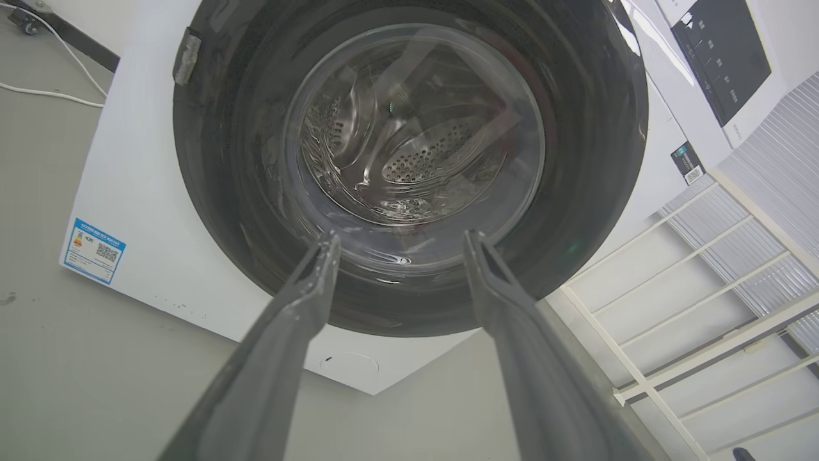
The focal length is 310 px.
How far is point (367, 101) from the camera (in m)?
0.391
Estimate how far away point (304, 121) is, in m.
0.376
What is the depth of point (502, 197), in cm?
42.0
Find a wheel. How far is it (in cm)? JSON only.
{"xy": [402, 122], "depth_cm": 41.0}
